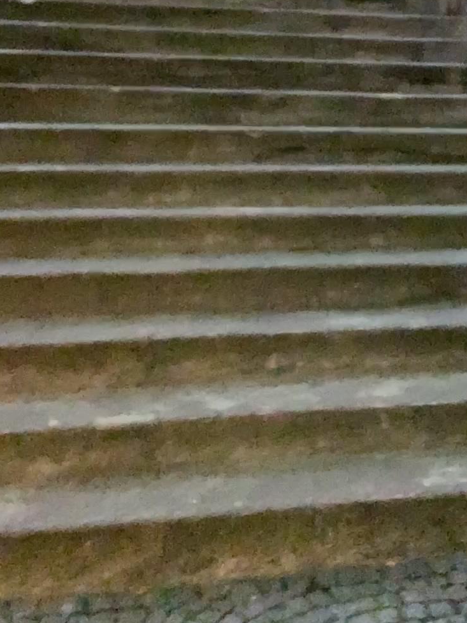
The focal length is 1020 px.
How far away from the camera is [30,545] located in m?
2.69

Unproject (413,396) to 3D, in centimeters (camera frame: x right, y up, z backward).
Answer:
(54, -25, -308)

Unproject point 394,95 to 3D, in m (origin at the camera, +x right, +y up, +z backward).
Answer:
(0.76, 1.02, -4.76)

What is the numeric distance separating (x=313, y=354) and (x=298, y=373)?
123mm

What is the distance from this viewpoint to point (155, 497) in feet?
8.94

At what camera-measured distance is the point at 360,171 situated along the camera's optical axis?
4.20m

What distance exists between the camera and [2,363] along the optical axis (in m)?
3.12

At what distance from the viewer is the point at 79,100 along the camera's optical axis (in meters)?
4.45

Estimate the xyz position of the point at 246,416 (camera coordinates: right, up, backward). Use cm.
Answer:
(4, -30, -302)

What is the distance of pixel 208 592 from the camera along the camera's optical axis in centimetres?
257

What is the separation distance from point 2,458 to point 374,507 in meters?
1.00

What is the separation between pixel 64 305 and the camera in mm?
3330

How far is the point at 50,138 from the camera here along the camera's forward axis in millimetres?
4192

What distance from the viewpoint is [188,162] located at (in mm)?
4138
